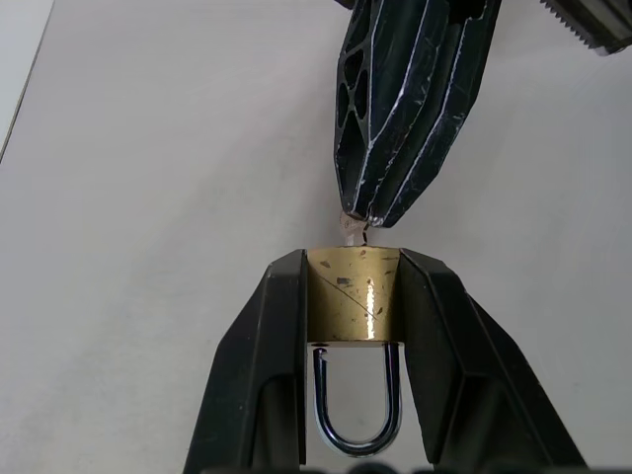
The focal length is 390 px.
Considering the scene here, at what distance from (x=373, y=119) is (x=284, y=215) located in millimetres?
118

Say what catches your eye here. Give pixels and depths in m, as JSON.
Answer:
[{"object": "brass padlock", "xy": [354, 294], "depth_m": 0.088}, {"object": "small silvery key", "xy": [354, 228], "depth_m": 0.098}]

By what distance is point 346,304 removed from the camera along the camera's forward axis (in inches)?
3.46

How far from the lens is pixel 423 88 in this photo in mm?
83

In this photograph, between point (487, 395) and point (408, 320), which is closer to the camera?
point (487, 395)

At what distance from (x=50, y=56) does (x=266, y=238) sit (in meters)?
0.204

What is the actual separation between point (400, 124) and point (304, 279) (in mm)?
39

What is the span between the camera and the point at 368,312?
0.287ft

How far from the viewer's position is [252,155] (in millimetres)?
212

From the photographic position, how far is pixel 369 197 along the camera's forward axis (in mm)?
89

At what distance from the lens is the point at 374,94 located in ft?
0.267

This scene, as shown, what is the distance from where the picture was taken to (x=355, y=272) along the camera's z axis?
0.293 feet

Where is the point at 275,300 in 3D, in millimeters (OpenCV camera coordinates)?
(-8, 12, 74)

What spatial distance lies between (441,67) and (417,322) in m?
0.056

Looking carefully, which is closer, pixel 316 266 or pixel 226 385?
pixel 226 385

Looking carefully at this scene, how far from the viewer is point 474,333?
65mm

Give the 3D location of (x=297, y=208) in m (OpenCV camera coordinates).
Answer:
(-0.009, -0.015, 0.197)

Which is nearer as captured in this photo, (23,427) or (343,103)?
(343,103)
